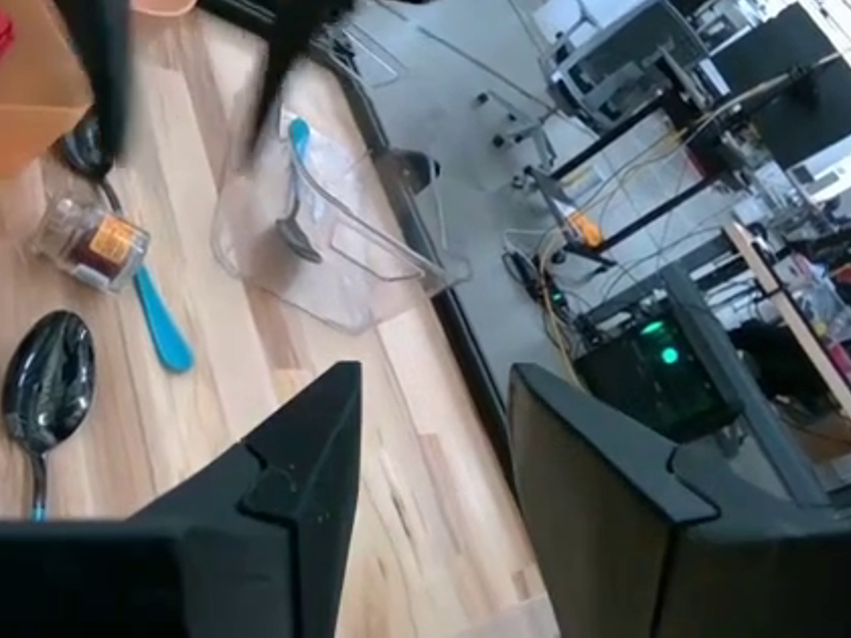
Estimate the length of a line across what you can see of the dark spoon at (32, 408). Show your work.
True size ≈ 3.6 cm
Edges: (1, 398), (80, 424)
Size in pixels = √((80 - 1)² + (424 - 398)²) = 83 px
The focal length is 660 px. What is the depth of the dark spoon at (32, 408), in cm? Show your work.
Depth = focal length × true size / size in pixels = 660 × 3.6 / 83 = 28.6 cm
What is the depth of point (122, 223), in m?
0.38
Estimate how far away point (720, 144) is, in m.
3.12
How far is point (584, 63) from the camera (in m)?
3.63
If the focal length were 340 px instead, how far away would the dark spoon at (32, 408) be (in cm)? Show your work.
Depth = focal length × true size / size in pixels = 340 × 3.6 / 83 = 14.7 cm
